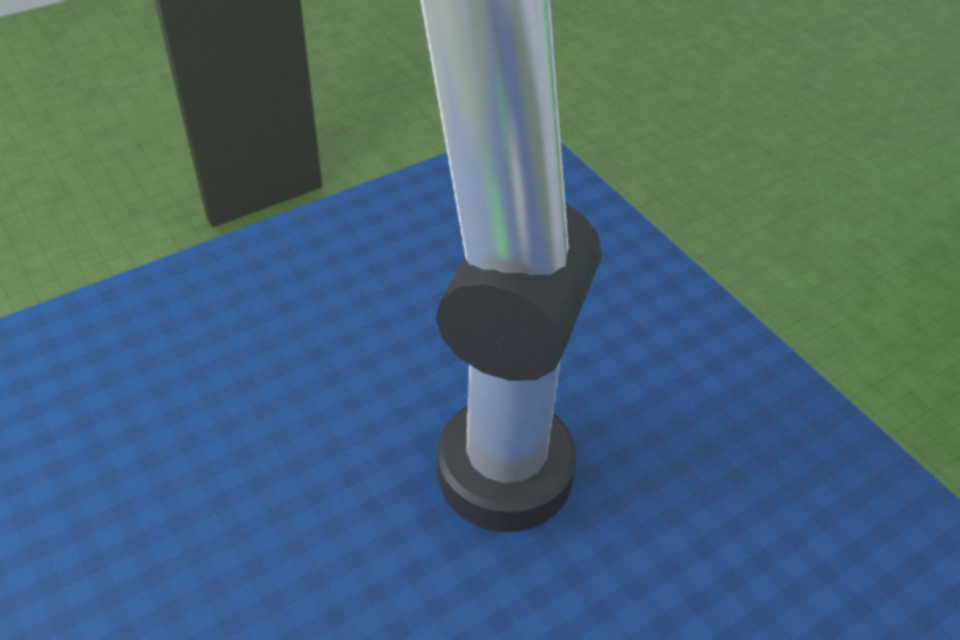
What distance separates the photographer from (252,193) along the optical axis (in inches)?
88.62

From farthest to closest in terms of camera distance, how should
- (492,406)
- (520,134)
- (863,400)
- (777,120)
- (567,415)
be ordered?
(777,120) → (863,400) → (567,415) → (492,406) → (520,134)

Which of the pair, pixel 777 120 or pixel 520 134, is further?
pixel 777 120

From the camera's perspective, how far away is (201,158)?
210.9 cm

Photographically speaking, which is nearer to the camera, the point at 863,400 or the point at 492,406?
the point at 492,406

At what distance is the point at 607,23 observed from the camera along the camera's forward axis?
291.9 cm

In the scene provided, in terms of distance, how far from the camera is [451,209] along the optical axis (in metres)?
0.918

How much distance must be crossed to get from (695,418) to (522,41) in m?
0.411

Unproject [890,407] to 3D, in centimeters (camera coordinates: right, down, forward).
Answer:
(82.9, 17.7, 195.4)

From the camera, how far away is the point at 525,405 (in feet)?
1.998

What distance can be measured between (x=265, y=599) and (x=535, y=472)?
0.660 ft

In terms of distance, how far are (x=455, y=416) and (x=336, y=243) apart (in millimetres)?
248

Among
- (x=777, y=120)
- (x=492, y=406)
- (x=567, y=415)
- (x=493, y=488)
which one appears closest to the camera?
(x=492, y=406)

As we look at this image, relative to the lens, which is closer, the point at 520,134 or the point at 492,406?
the point at 520,134

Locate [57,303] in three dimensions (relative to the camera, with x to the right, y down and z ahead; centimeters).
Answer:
(-35.9, -1.4, 82.1)

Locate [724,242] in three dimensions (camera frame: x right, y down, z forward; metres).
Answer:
(0.575, -0.182, 2.273)

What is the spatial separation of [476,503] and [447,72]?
1.060 feet

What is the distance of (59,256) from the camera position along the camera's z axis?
2.178 meters

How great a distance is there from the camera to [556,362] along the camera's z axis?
1.782 ft

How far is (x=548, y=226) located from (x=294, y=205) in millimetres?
1883

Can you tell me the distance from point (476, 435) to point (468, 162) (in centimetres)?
23.1

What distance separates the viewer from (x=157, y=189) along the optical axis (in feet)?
7.687

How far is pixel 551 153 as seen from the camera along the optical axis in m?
0.486
